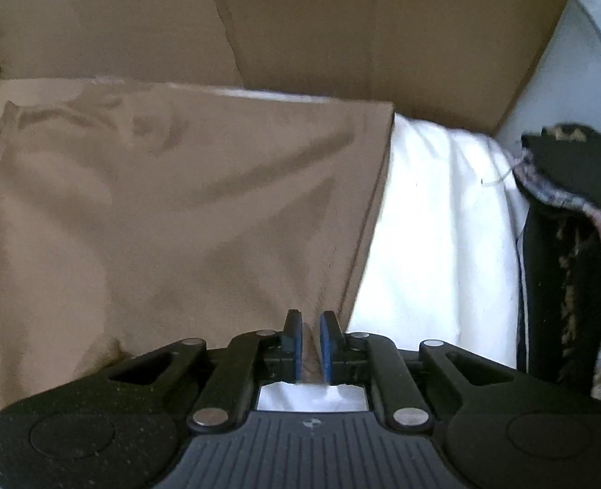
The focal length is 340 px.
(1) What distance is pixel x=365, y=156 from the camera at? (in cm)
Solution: About 21.8 cm.
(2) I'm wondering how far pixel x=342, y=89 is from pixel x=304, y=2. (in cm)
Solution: About 8.6 cm.
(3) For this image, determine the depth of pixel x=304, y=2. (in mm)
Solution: About 196 mm.
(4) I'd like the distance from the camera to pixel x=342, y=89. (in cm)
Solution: About 26.5 cm.
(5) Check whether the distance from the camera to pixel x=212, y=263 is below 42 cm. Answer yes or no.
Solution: Yes.
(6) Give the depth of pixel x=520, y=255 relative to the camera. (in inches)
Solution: About 7.3 in.
